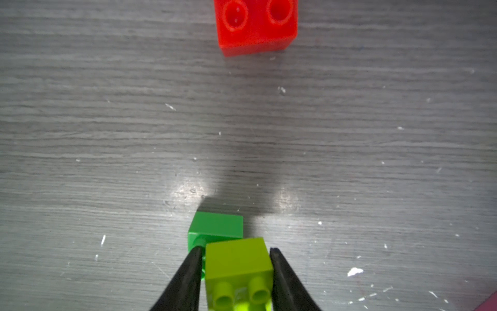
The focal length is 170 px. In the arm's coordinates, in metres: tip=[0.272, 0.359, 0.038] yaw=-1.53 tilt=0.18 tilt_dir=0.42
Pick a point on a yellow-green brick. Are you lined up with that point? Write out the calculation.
Yellow-green brick: pixel (238, 261)
Where the gripper would land: (241, 256)
Error right in the image ≈ 0.000 m
Error up in the image ≈ 0.009 m, after correcting for the viewing angle (in raw pixels, the point is below the landing spot)
Image right, in the arm's axes = (cos(yaw), sin(yaw)) = (cos(-1.53), sin(-1.53)) = (0.041, -0.999)
Image up, in the arm's axes = (-sin(yaw), cos(yaw)) = (0.999, 0.041)
Move = error right * image right + error up * image up = 0.000 * (0.041, -0.999) + 0.009 * (0.999, 0.041) = (0.009, 0.000) m
Target = tip + move = (0.272, 0.359) + (0.009, 0.000) = (0.281, 0.359) m
Length of the move = sqrt(0.009^2 + 0.000^2) = 0.009 m
Lined up (within 0.02 m)? 0.009 < 0.02, so yes
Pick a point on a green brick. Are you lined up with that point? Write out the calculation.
Green brick: pixel (216, 224)
Where the gripper would land: (241, 256)
Error right in the image ≈ -0.016 m
Error up in the image ≈ 0.010 m
Image right, in the arm's axes = (cos(yaw), sin(yaw)) = (cos(-1.53), sin(-1.53)) = (0.041, -0.999)
Image up, in the arm's axes = (-sin(yaw), cos(yaw)) = (0.999, 0.041)
Move = error right * image right + error up * image up = -0.016 * (0.041, -0.999) + 0.010 * (0.999, 0.041) = (0.009, 0.016) m
Target = tip + move = (0.272, 0.359) + (0.009, 0.016) = (0.281, 0.375) m
Length of the move = sqrt(0.009^2 + 0.016^2) = 0.018 m
Lined up (within 0.02 m)? 0.018 < 0.02, so yes
